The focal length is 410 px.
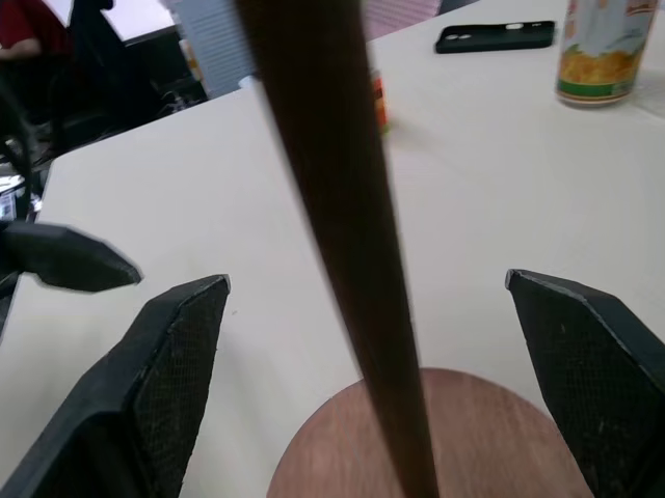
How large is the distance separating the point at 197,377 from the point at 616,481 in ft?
0.239

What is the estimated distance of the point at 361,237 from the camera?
2.47 inches

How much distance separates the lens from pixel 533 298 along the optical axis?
90 mm

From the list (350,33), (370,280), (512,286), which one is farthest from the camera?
(512,286)

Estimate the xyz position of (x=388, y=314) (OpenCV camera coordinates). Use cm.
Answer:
(1.1, 1.2, 7.4)

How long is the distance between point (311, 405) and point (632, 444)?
0.169 meters

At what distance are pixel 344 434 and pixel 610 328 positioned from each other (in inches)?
5.84

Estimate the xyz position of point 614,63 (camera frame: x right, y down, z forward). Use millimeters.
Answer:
(243, -157, 343)

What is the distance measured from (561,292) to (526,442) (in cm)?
12.2

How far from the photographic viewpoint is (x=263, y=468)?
195 millimetres

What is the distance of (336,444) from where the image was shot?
187 mm

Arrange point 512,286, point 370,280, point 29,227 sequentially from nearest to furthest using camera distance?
1. point 370,280
2. point 512,286
3. point 29,227

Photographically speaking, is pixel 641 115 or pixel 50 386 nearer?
pixel 50 386

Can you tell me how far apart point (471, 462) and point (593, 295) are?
12.4 centimetres

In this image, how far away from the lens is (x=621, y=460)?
0.063 meters

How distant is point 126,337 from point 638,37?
433mm

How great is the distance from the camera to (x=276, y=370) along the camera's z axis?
0.232 metres

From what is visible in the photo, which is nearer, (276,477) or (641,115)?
(276,477)

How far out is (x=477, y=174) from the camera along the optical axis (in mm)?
332

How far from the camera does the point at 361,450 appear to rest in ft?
0.599

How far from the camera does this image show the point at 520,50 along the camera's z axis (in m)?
0.500

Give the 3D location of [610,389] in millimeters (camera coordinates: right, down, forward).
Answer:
(46, 23, 65)
